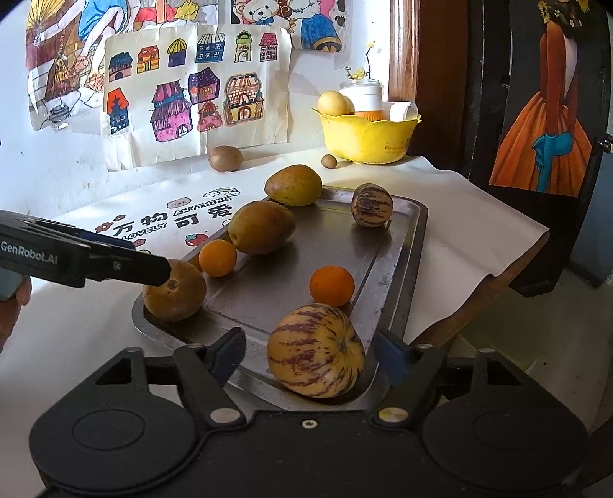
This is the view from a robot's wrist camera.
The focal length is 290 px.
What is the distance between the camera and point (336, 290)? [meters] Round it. Approximately 0.21 m.
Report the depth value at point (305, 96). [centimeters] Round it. Approximately 54 cm.
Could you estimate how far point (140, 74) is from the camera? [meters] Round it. Approximately 0.34 m.
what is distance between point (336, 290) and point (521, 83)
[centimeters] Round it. Approximately 86 cm.
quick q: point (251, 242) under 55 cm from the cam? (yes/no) Yes.
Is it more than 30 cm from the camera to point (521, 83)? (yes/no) Yes.
